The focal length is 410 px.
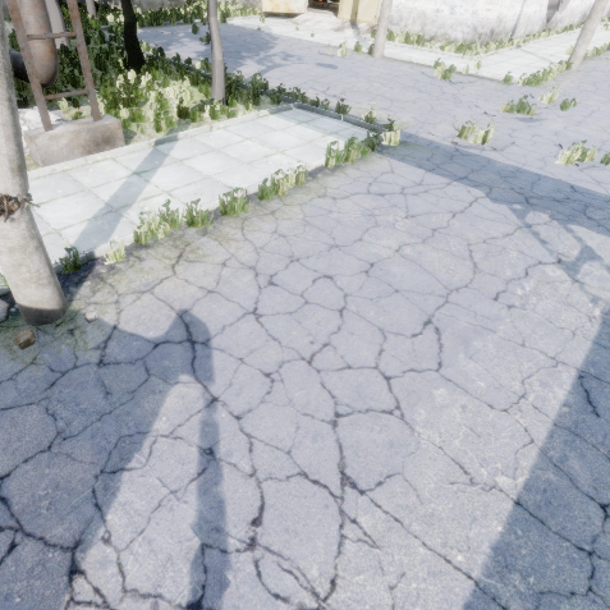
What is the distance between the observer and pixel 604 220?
7.77 metres

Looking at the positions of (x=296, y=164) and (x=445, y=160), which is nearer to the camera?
(x=296, y=164)

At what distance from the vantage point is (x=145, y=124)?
9.59 m

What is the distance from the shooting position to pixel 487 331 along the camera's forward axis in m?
5.27

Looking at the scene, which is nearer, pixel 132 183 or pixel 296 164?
pixel 132 183

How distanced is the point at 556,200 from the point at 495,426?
5.95 metres

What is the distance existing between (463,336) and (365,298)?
1.26m

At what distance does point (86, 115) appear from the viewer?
384 inches

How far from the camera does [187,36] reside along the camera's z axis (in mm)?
19036

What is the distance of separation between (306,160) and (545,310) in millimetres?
5414

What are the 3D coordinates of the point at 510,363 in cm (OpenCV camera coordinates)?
(231, 64, 492)

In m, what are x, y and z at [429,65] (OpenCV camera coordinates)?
(5.25, -10.28, 17.20)

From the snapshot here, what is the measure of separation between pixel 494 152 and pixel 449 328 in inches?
264

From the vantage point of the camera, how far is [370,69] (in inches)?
627

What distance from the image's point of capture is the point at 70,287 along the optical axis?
16.7 feet

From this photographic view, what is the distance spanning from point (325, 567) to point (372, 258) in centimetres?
407

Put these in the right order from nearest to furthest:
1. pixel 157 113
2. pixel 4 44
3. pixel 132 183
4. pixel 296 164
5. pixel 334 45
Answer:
pixel 4 44 < pixel 132 183 < pixel 296 164 < pixel 157 113 < pixel 334 45

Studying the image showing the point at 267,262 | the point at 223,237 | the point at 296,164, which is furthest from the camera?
the point at 296,164

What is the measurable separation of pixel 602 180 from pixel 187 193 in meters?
8.76

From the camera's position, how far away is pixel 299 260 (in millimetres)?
6000

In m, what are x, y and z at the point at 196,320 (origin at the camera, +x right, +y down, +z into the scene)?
(-1.33, 0.17, 4.89)

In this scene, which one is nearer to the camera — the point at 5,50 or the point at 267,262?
the point at 5,50

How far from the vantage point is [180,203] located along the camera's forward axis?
22.6 ft
